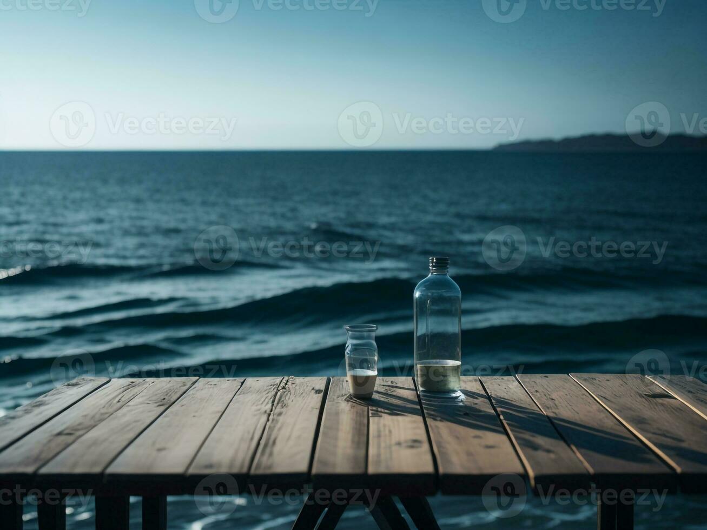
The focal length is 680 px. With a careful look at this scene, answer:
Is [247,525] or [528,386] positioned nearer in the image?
[528,386]

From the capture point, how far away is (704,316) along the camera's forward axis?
11531 mm

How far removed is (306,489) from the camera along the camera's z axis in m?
1.74

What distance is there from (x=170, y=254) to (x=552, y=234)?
46.1ft

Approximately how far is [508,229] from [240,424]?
25848 mm

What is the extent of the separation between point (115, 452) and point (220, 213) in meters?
32.4

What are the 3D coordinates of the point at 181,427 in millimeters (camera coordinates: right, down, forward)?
(-534, 505, 2119)

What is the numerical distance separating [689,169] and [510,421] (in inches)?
2974

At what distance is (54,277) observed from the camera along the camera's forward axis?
14703mm

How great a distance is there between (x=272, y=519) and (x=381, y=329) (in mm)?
5879

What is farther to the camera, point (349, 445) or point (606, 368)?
point (606, 368)

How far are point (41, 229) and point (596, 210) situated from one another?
25.5 meters

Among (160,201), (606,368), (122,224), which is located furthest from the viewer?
(160,201)

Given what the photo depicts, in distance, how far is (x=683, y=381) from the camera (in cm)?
273

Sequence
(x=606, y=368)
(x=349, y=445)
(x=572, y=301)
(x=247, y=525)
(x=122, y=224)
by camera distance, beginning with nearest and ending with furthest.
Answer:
1. (x=349, y=445)
2. (x=247, y=525)
3. (x=606, y=368)
4. (x=572, y=301)
5. (x=122, y=224)

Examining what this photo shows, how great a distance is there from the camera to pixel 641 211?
3347cm

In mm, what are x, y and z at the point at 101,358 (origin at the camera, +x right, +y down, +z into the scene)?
(-3270, 1217, 8852)

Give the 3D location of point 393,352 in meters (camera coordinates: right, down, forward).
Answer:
(0.54, 1.18, 9.18)

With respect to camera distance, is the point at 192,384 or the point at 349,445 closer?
the point at 349,445

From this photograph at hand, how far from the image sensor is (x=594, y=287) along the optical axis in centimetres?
1401

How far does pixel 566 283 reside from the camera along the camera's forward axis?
46.6 feet

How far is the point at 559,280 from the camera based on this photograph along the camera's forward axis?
14.5 meters

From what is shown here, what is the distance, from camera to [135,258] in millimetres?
18234
